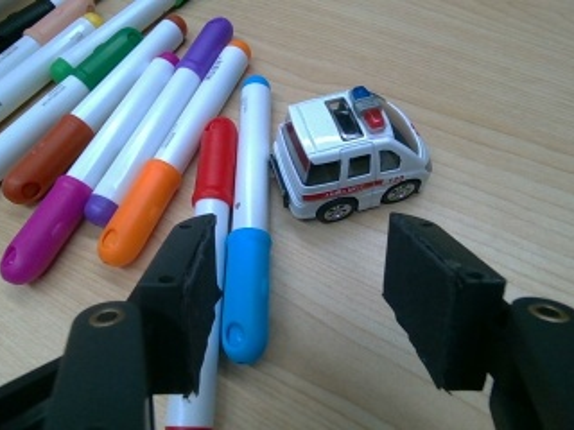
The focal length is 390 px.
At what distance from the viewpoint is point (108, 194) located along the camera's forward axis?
16.1 cm

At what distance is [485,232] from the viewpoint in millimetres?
165

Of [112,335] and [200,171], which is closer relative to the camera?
[112,335]

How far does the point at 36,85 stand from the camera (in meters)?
0.202

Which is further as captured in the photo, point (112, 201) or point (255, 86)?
point (255, 86)

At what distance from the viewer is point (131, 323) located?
0.205 ft

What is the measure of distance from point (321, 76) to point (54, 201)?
0.479 feet

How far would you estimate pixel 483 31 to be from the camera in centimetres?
22.8

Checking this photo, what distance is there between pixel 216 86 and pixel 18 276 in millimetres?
120

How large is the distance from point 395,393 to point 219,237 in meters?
0.084

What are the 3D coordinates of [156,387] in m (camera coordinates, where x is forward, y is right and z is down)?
(0.074, -0.025, 0.033)

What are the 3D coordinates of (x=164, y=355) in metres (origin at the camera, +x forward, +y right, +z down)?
(0.072, -0.023, 0.026)

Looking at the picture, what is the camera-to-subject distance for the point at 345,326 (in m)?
0.146

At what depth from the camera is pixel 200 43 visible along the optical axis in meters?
0.205

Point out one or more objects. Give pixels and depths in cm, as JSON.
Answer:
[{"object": "toy car", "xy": [350, 153], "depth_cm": 14.1}, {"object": "markers", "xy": [112, 135], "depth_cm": 17.7}]

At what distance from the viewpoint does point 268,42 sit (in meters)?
0.228

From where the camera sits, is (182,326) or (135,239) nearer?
(182,326)

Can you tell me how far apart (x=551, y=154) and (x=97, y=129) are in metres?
0.214
